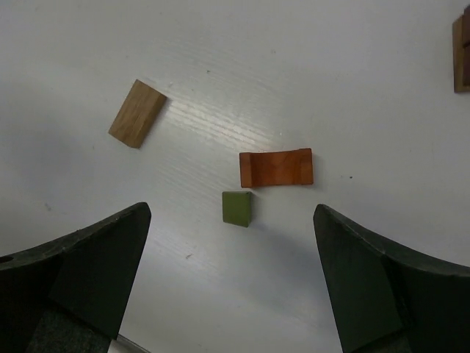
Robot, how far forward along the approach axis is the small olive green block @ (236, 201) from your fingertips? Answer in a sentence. The remaining forward travel before the fingers are even with the small olive green block @ (236, 201) is 67 millimeters.
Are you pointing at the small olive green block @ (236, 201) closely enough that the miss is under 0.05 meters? no
